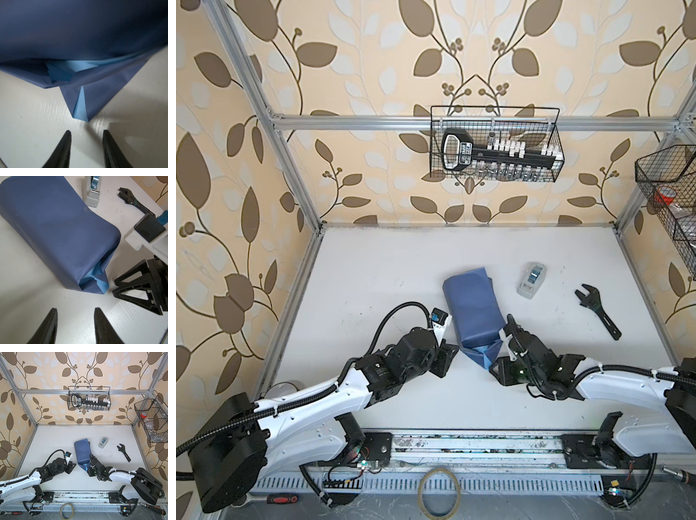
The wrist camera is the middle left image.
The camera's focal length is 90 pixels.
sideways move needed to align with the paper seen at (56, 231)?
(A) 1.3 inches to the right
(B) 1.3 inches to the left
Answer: B
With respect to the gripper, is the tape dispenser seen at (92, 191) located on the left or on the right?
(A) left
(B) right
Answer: B
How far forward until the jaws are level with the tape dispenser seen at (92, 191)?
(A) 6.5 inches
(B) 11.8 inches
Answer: B
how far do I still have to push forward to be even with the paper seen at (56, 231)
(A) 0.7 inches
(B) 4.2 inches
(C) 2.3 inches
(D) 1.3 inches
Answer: B
